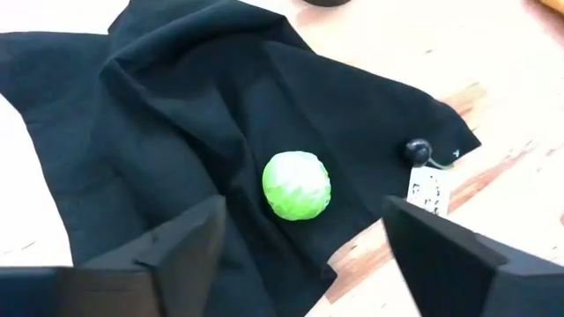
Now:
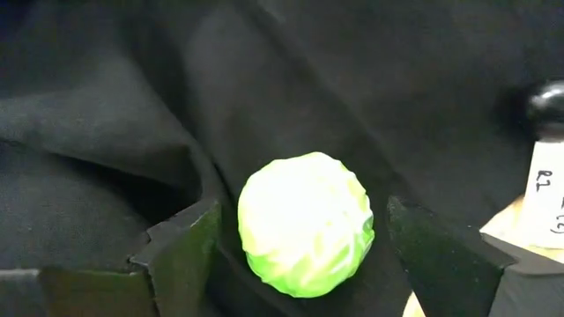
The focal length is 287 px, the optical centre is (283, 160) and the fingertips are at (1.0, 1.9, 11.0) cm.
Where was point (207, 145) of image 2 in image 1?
[249, 141]
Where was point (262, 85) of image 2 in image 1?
[280, 117]
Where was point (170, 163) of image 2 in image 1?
[231, 145]
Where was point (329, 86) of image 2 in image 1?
[313, 122]
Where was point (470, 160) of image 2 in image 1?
[379, 172]
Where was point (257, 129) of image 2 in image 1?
[275, 136]
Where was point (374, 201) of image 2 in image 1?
[332, 180]
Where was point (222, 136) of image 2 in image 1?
[257, 137]
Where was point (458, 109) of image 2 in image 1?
[374, 145]
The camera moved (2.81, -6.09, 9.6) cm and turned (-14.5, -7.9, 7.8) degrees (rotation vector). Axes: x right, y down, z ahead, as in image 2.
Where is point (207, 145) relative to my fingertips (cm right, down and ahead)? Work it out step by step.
In image 1: (249, 141)
Lens distortion: small
With the camera's turn undone = (249, 141) rotated by (14.5, 7.9, -7.8) degrees = (281, 68)
Parallax in y = 68 - 145 = -77 px
Pixels from centre = 68 - 160 = -92 px
Depth = (focal length · move down - pixels from centre · move ahead) / parallax = (287 · (-6.09) - (-92) · 9.6) / (-77) = (-1747.83 - (-883.2)) / (-77) = -864.63 / (-77) = 11.2 cm
Right of the camera = (x - centre x) · depth / focal length = (207 - 283) · 11.2 / 287 = -3.0 cm
Down from the camera = (y - centre y) · depth / focal length = (145 - 160) · 11.2 / 287 = -0.6 cm
Offset = (right, down, depth) - fingertips = (-3.0, -0.6, 11.2) - (1.0, 1.9, 11.0) = (-4.0, -2.5, 0.2) cm
Would closing now pinch that exact spot? no
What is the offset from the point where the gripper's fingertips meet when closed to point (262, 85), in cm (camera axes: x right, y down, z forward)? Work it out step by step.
In image 1: (280, 117)
Lens distortion: small
With the camera's turn undone = (280, 117) rotated by (14.5, 7.9, -7.8) degrees = (310, 36)
Parallax in y = 36 - 85 = -49 px
Pixels from centre = 36 - 160 = -124 px
Depth = (focal length · move down - pixels from centre · move ahead) / parallax = (287 · (-6.09) - (-124) · 9.6) / (-49) = (-1747.83 - (-1190.4)) / (-49) = -557.43 / (-49) = 11.4 cm
Right of the camera = (x - centre x) · depth / focal length = (262 - 283) · 11.4 / 287 = -0.8 cm
Down from the camera = (y - centre y) · depth / focal length = (85 - 160) · 11.4 / 287 = -3.0 cm
Offset = (right, down, depth) - fingertips = (-0.8, -3.0, 11.4) - (1.0, 1.9, 11.0) = (-1.8, -4.9, 0.4) cm
Would closing now pinch that exact spot? no
